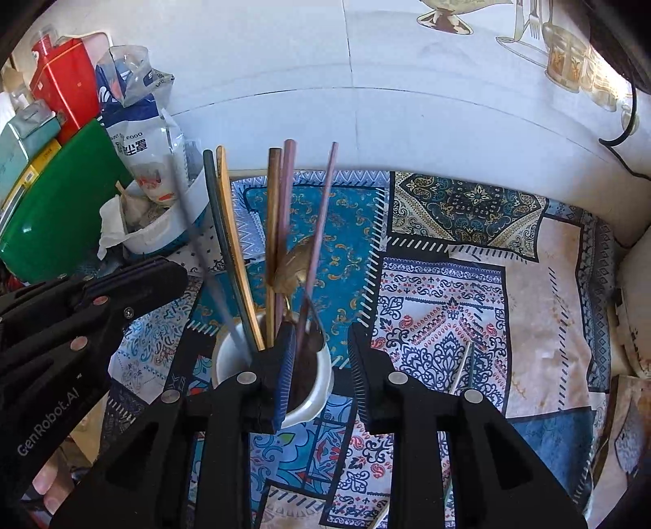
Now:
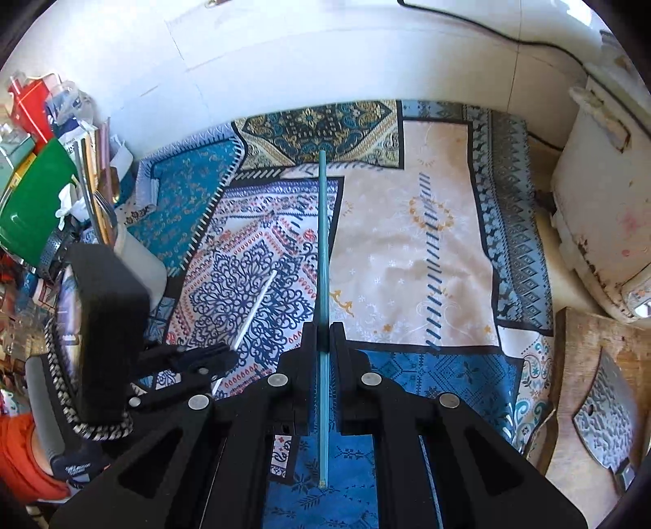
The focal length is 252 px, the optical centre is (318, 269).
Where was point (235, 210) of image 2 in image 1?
[410, 291]
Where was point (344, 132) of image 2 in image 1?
[497, 215]
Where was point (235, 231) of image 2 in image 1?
[418, 319]
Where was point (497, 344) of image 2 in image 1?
[590, 404]
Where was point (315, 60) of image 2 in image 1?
[505, 143]
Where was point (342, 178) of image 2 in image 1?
[503, 268]
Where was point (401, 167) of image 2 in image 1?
[536, 259]
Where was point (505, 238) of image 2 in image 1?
[593, 326]
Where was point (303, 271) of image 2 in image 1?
[495, 367]
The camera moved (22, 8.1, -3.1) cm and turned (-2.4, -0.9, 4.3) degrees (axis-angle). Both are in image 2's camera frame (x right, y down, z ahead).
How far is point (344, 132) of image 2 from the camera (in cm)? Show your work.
Match in image 1: (497, 215)
Lens distortion: too large to triangulate
Estimated depth: about 30.9 cm
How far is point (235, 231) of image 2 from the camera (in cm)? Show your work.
Match in image 1: (418, 319)
Lens distortion: too large to triangulate
Estimated depth: about 29.4 cm
